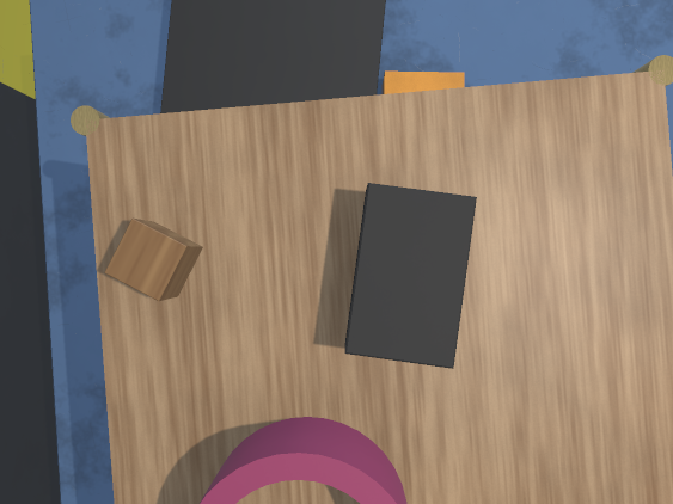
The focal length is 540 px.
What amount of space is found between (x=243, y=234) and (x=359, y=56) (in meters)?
0.324

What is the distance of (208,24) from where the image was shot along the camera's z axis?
1.730ft

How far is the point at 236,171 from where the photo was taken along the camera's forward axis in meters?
0.265

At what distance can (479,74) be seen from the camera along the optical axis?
580 millimetres

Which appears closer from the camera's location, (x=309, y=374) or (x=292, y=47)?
(x=309, y=374)

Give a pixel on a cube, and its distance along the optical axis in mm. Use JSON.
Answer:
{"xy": [153, 259], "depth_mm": 238}

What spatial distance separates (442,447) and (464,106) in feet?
0.547

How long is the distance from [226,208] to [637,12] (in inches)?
21.35

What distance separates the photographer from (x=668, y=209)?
26.0cm

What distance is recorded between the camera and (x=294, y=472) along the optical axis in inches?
8.47

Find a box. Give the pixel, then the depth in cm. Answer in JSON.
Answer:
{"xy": [410, 275], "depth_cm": 23.0}

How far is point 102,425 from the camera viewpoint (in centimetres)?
58.7

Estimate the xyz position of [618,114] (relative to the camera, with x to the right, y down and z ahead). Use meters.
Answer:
(0.137, -0.067, 0.261)

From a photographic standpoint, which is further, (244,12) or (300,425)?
(244,12)

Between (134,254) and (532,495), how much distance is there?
0.220 m

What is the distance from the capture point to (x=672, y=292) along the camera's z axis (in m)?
0.259

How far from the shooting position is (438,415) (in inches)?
10.31

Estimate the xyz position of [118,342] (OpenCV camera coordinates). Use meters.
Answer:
(-0.108, 0.045, 0.266)

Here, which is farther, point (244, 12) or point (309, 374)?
point (244, 12)
